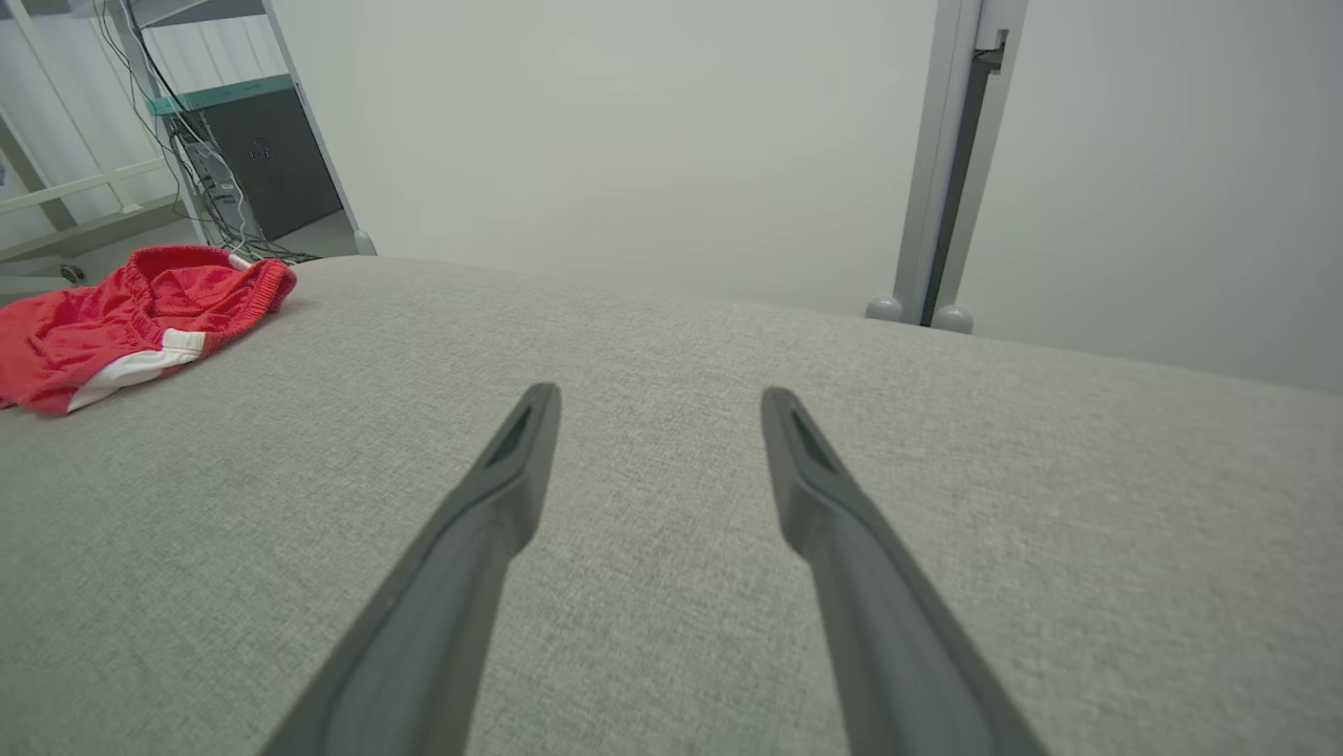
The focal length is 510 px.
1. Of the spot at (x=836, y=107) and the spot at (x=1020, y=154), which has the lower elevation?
spot at (x=1020, y=154)
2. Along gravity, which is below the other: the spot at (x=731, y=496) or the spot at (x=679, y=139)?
spot at (x=731, y=496)
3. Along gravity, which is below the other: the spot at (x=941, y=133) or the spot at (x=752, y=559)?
spot at (x=752, y=559)
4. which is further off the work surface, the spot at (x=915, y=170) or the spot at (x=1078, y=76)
spot at (x=1078, y=76)
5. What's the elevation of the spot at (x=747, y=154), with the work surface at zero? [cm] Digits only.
4.1
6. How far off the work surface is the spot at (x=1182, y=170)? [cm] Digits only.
4.0
